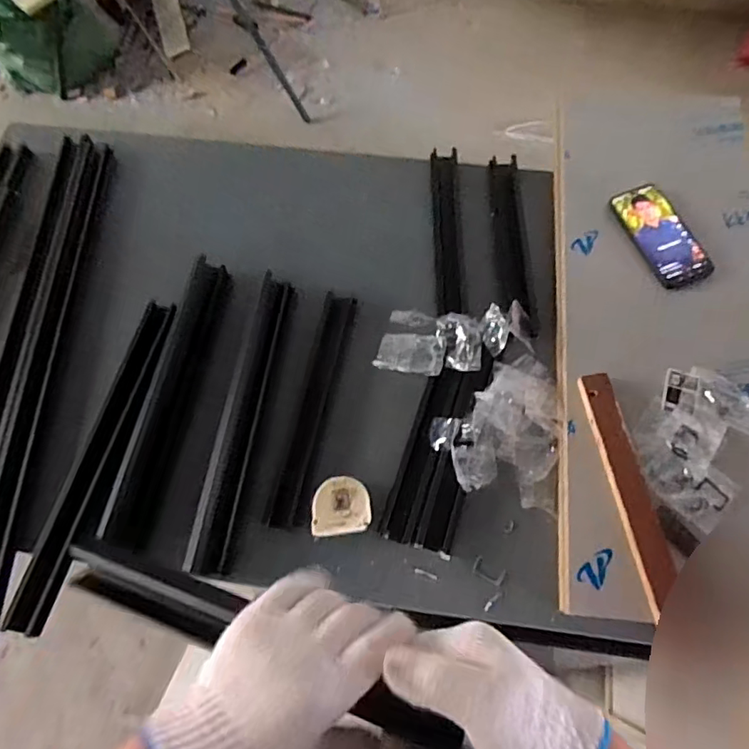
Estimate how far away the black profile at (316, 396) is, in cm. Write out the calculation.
Opposite edges: (341, 295), (281, 527)
Real span parallel to the image plane ≈ 30.6 cm
Span in the image = √((341 - 281)² + (527 - 295)²) = 240 px
Focal length ≈ 540 px
Distance from the camera = focal length · real span / span in the image = 540 · 30.6 / 240 = 68.8 cm
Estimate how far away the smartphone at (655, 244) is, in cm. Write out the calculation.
Opposite edges: (627, 190), (694, 285)
Real span parallel to the image plane ≈ 15.8 cm
Span in the image = √((694 - 627)² + (285 - 190)²) = 116 px
Distance from the camera = focal length · real span / span in the image = 540 · 15.8 / 116 = 73.6 cm
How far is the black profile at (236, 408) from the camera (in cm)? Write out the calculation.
Opposite edges: (276, 277), (202, 574)
Real span parallel to the image plane ≈ 37.8 cm
Span in the image = √((276 - 202)² + (574 - 277)²) = 306 px
Distance from the camera = focal length · real span / span in the image = 540 · 37.8 / 306 = 66.7 cm
